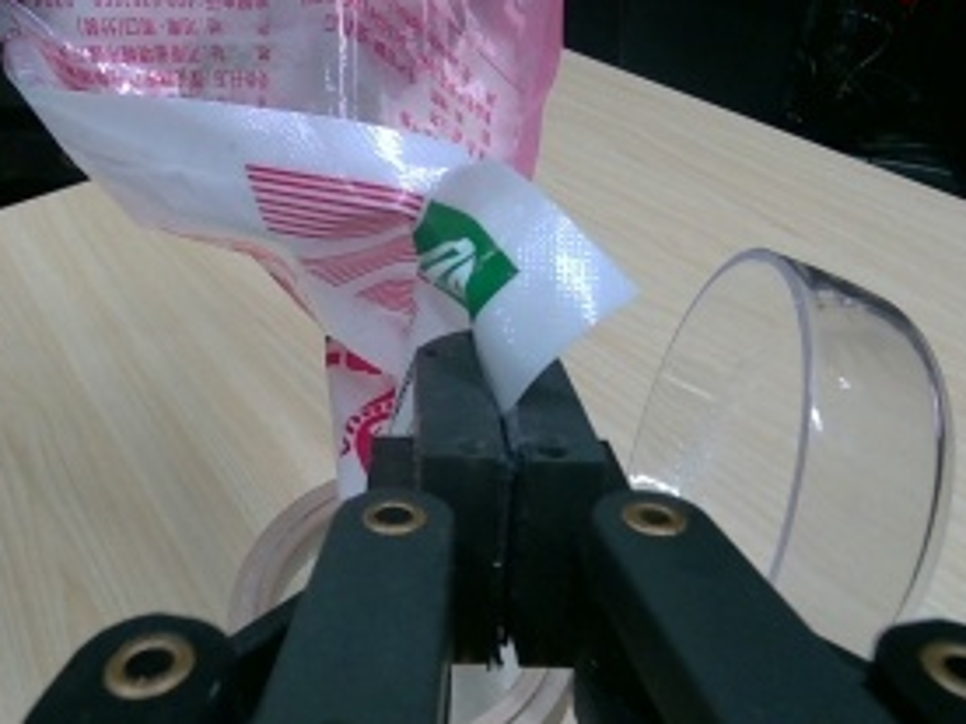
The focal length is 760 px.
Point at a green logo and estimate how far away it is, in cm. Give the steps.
Location: (463, 267)
Opposite edges: (421, 224), (498, 290)
Span in the image = sqrt((498 - 421)^2 + (290 - 224)^2) = 101 px
Real span: about 1.4 cm
Depth = focal length * real span / span in the image = 760 * 1.4 / 101 = 10.5 cm
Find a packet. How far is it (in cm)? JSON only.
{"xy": [295, 89], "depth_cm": 11.5}
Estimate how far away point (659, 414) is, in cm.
16.3
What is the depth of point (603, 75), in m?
0.63
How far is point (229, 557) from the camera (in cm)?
28.9
